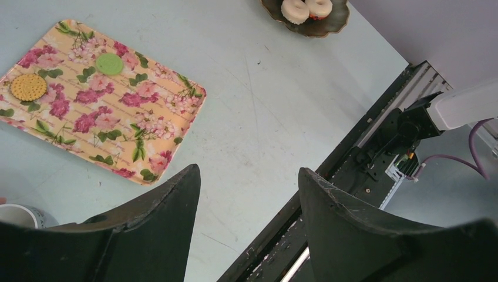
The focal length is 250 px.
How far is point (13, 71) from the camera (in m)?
0.413
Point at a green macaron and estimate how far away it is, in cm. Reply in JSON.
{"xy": [110, 64], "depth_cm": 46.0}
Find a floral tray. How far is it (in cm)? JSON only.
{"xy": [100, 100], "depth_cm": 44.2}
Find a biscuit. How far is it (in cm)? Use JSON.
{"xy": [28, 87], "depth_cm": 41.3}
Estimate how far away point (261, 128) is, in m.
0.517
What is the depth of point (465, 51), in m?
0.636
